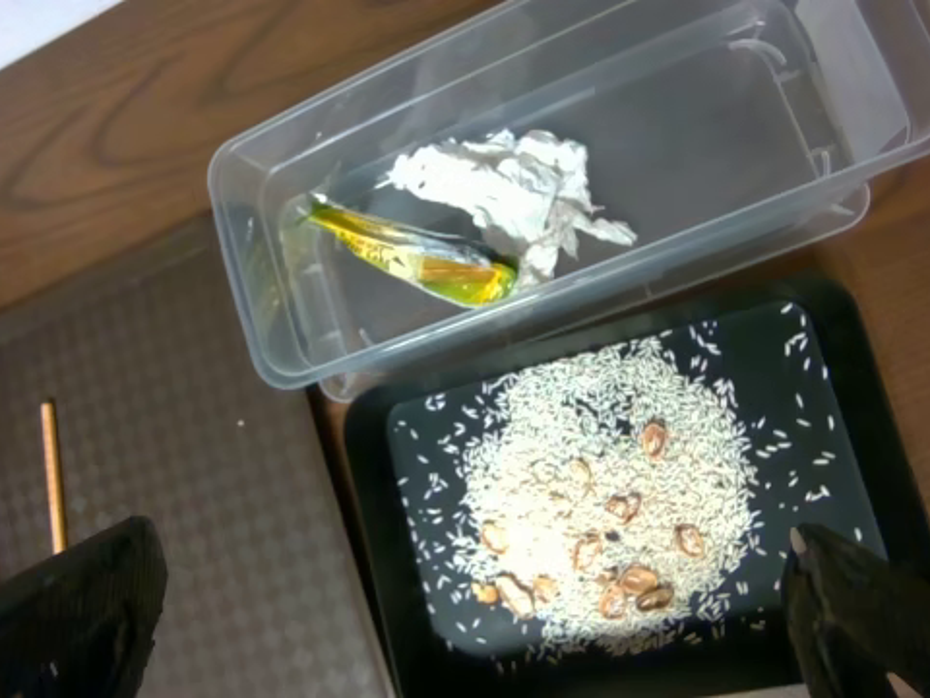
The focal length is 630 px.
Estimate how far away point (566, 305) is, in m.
0.354
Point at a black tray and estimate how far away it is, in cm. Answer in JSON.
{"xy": [446, 666], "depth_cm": 36.8}
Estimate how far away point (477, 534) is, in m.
0.369
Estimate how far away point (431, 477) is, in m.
0.379
